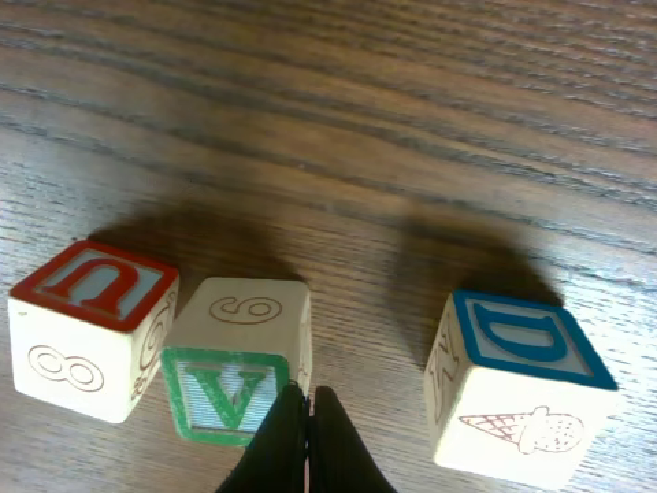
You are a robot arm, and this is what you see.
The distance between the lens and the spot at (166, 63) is 9.8 cm.
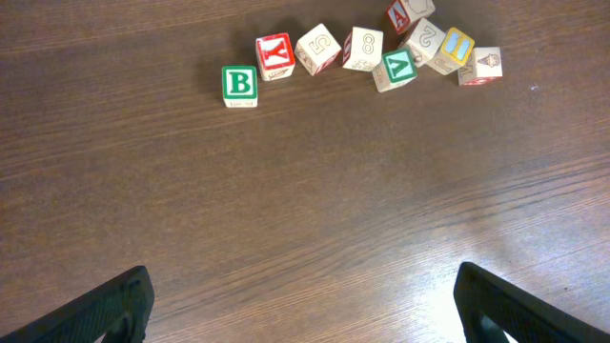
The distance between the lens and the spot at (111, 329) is 7.9 cm.
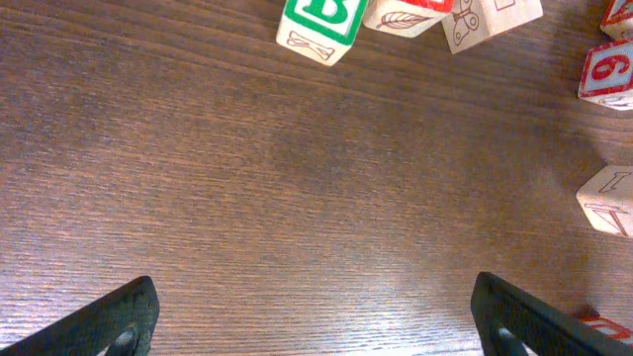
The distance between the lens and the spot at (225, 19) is 14.6 cm.
